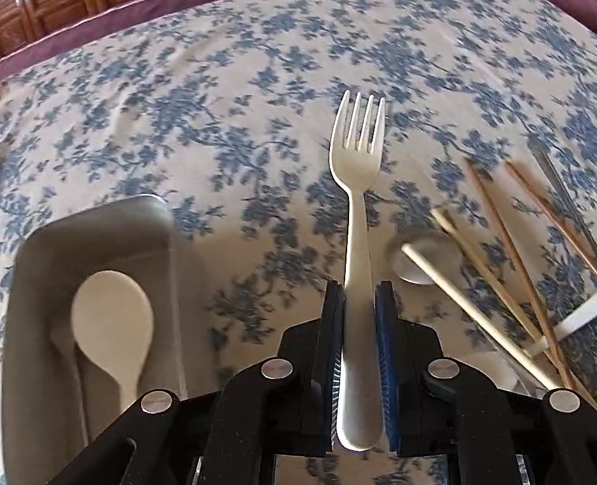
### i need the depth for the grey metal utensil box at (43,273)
About 22.8cm.

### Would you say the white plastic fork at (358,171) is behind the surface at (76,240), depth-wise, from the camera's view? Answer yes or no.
No

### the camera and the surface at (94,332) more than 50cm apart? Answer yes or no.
No

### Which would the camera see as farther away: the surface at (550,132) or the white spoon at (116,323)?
The surface at (550,132) is farther.

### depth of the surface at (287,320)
The surface at (287,320) sits about 22.4cm away.

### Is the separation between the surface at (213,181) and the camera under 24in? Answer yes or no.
Yes

